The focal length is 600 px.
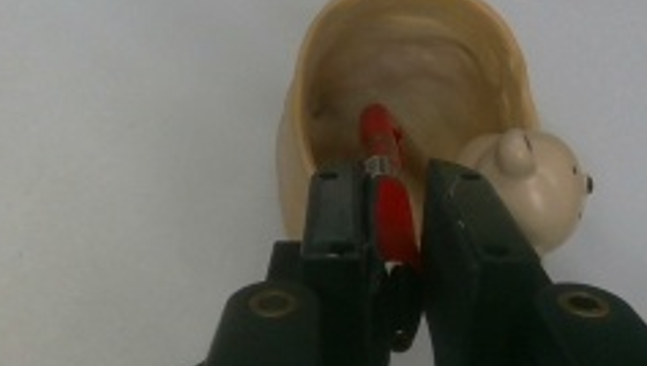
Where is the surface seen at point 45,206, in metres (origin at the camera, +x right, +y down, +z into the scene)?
(-0.100, 0.008, 0.215)

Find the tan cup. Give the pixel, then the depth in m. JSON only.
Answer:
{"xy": [358, 86], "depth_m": 0.186}

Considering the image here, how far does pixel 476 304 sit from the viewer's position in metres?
0.07

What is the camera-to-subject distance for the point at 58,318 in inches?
8.11

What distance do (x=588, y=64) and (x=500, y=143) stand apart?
0.16 m

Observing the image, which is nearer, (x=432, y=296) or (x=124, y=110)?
(x=432, y=296)

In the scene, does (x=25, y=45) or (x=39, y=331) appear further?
(x=25, y=45)

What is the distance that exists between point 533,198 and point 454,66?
73 mm

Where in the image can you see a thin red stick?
(383, 173)

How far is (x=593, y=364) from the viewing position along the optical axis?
0.197ft

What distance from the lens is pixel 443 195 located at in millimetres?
91

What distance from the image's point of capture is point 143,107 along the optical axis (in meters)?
0.23

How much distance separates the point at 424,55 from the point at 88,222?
0.13 meters

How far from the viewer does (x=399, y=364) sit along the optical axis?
214 millimetres

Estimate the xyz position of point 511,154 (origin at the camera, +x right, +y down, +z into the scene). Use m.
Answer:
(0.039, -0.006, 0.122)

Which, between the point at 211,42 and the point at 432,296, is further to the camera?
the point at 211,42

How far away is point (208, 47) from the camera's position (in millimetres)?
238

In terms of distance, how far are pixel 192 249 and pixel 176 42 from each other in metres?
0.08

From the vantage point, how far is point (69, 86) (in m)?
0.23
